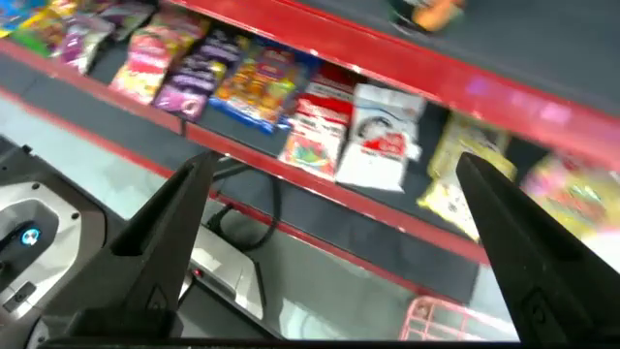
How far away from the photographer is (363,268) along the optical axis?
103.0 centimetres

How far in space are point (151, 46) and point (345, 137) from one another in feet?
1.658

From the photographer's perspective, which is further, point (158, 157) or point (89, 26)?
point (158, 157)

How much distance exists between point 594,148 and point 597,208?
1.141 feet

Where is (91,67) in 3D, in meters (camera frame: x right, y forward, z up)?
(-0.537, 0.770, 0.269)

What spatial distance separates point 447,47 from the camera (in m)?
0.275

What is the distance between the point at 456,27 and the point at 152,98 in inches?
26.60

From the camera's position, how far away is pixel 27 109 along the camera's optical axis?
126.2 centimetres

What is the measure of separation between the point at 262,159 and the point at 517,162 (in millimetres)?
562

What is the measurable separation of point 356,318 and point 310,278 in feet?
0.636

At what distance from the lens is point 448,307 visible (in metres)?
0.964

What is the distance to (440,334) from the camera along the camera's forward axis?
97.3cm

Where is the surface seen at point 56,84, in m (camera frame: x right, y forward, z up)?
(-1.009, 1.250, 0.368)

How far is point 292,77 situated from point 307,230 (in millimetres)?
529

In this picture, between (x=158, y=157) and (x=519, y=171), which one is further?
(x=158, y=157)

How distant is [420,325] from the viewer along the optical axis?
3.221ft

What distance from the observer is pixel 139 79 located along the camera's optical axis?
29.29 inches

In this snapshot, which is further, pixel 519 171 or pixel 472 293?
pixel 472 293

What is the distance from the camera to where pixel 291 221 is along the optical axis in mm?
1076

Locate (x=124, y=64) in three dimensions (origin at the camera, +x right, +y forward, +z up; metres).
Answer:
(-0.462, 0.780, 0.279)

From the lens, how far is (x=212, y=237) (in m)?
0.929
